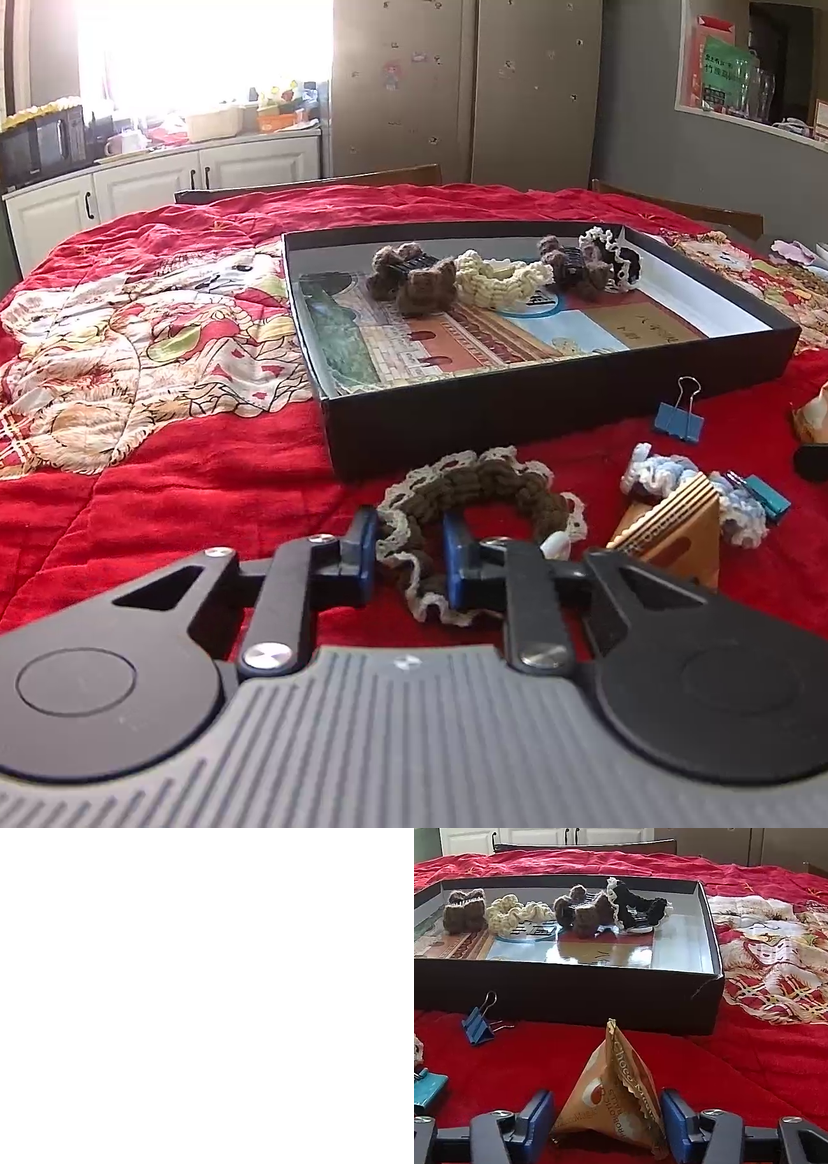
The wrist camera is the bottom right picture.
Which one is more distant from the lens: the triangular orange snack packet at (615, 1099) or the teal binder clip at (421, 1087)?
the teal binder clip

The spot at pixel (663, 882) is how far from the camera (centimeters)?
38 centimeters

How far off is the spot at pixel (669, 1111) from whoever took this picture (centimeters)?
11 centimeters

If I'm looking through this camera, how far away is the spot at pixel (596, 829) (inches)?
69 inches

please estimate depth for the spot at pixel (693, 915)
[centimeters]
36 centimeters

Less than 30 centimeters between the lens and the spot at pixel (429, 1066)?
yep

